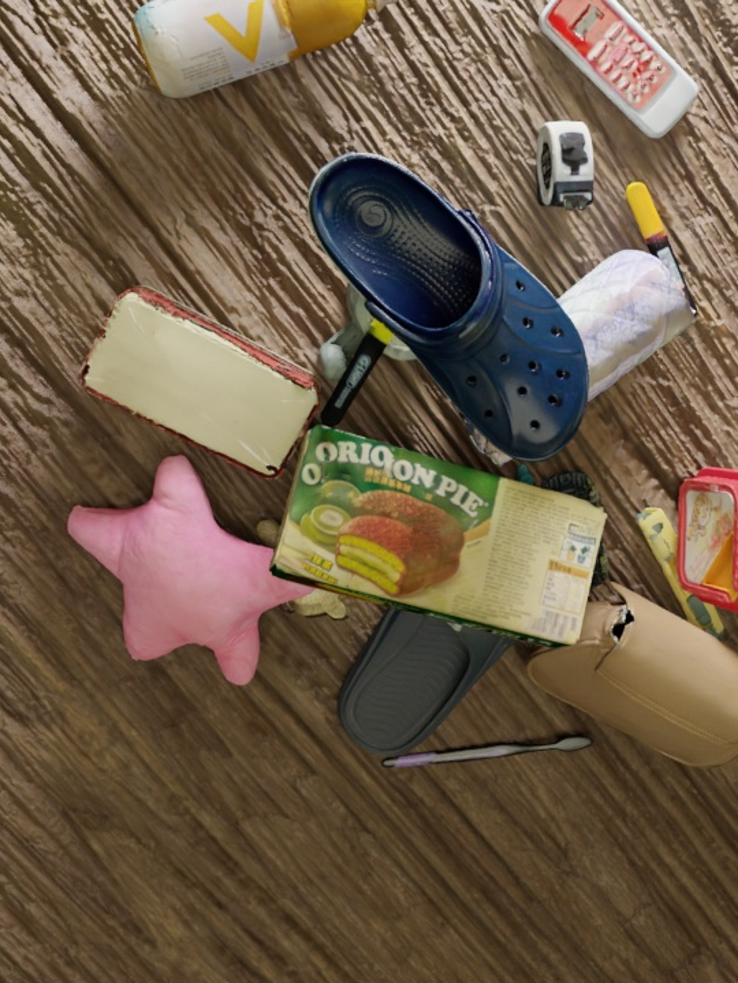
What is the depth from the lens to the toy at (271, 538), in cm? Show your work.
Opposite edges: (259, 521), (344, 619)
Physical size across the line of sight ≈ 10.6 cm
Size in the image = sqrt((344 - 259)^2 + (619 - 521)^2) = 130 px
Focal length ≈ 1250 px
Distance = focal length * physical size / size in the image = 1250 * 10.6 / 130 = 101.9 cm
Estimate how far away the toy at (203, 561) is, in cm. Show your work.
Opposite edges: (76, 505), (247, 682)
Physical size across the line of sight ≈ 19.6 cm
Size in the image = sqrt((247 - 76)^2 + (682 - 505)^2) = 246 px
Distance = focal length * physical size / size in the image = 1250 * 19.6 / 246 = 99.6 cm
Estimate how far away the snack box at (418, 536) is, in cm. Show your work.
Opposite edges: (288, 497), (591, 580)
Physical size across the line of sight ≈ 24.1 cm
Size in the image = sqrt((591 - 288)^2 + (580 - 497)^2) = 314 px
Distance = focal length * physical size / size in the image = 1250 * 24.1 / 314 = 95.9 cm
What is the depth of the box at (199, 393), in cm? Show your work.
Opposite edges: (100, 331), (304, 433)
Physical size across the line of sight ≈ 17.5 cm
Size in the image = sqrt((304 - 100)^2 + (433 - 331)^2) = 228 px
Distance = focal length * physical size / size in the image = 1250 * 17.5 / 228 = 95.9 cm
